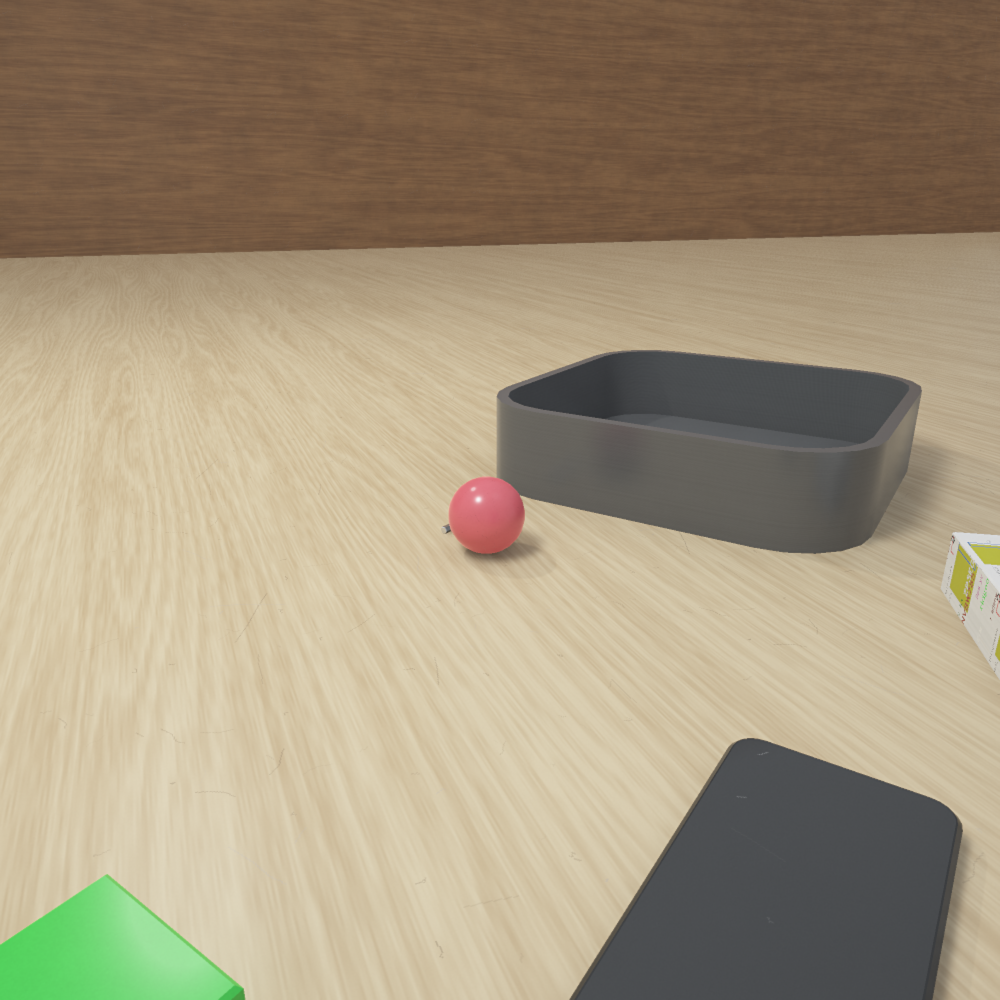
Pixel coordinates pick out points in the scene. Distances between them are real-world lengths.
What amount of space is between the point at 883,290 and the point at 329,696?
5.139ft

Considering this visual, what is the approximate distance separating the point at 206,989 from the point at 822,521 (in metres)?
0.355

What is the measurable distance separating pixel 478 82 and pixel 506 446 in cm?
257.6

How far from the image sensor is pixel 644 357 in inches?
26.25

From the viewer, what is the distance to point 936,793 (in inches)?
10.09

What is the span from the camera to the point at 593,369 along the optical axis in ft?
2.081

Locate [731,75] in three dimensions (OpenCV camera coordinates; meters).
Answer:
(0.864, -1.585, 3.054)

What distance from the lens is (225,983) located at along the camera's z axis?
0.506 feet

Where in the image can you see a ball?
(486,515)

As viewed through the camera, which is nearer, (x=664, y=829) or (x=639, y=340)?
(x=664, y=829)

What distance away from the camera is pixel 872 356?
93.8cm

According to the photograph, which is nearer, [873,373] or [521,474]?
[521,474]

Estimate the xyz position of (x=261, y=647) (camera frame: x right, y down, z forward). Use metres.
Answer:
(-0.099, 0.061, 0.339)

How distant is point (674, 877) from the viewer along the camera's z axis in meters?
0.214

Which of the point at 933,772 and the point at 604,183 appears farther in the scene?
the point at 604,183

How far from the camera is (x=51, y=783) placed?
26.1 centimetres

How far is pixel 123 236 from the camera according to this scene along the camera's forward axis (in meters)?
2.446

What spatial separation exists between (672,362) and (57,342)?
791 millimetres
